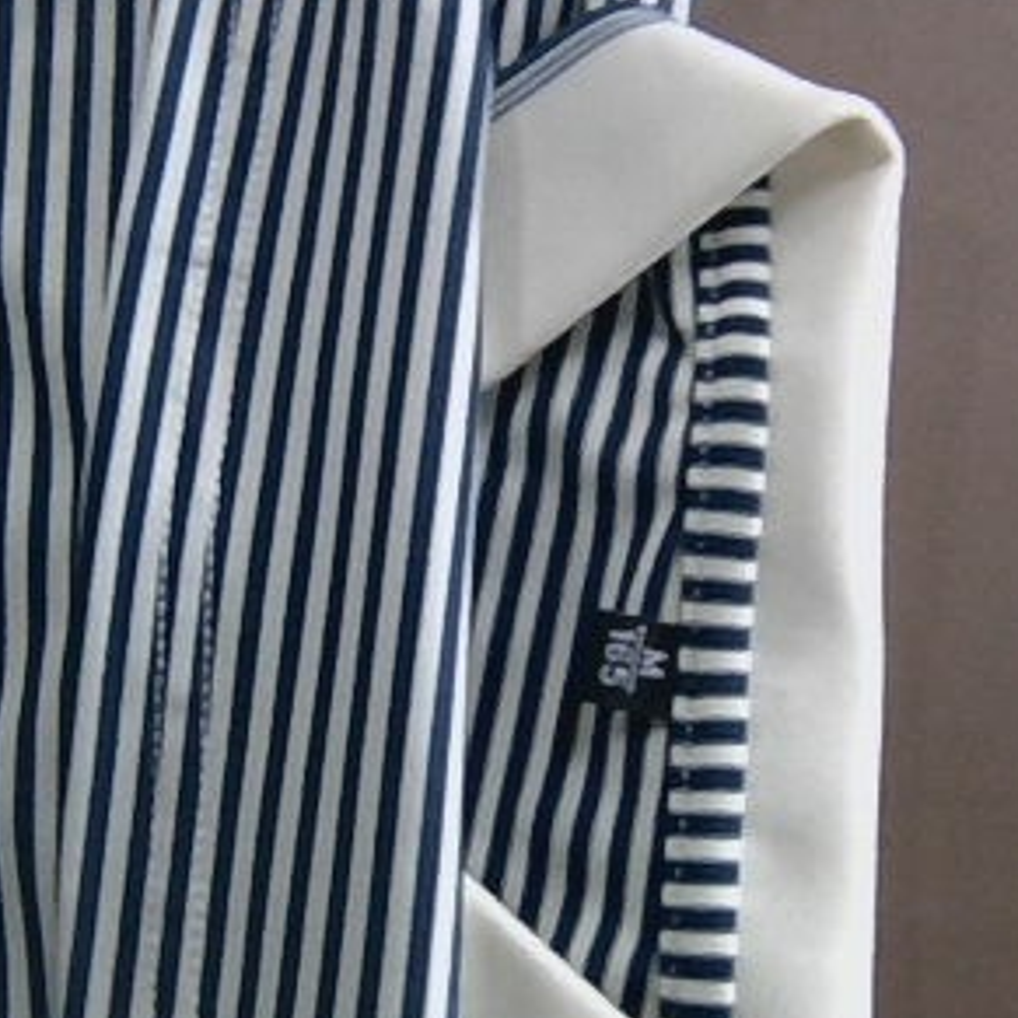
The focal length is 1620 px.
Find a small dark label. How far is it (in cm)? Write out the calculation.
Position in the image: (627, 659)
Endpoints: (580, 656), (672, 675)
Size in pixels = √((672 - 580)² + (675 - 656)²) = 94 px
Real size ≈ 1.4 cm
Depth = focal length × real size / size in pixels = 1620 × 1.4 / 94 = 24.1 cm
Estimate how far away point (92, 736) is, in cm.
22.8
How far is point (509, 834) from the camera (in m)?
0.24
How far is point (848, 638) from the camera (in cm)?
23.3
